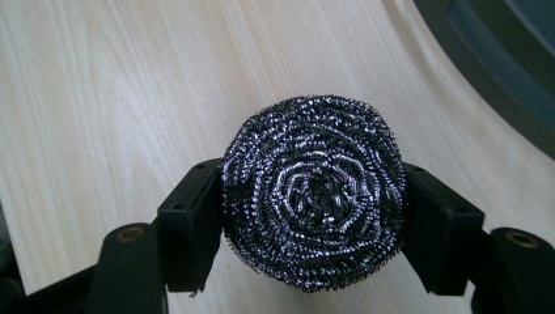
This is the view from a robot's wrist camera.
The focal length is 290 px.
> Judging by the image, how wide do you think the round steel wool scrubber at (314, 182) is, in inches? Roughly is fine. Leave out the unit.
2
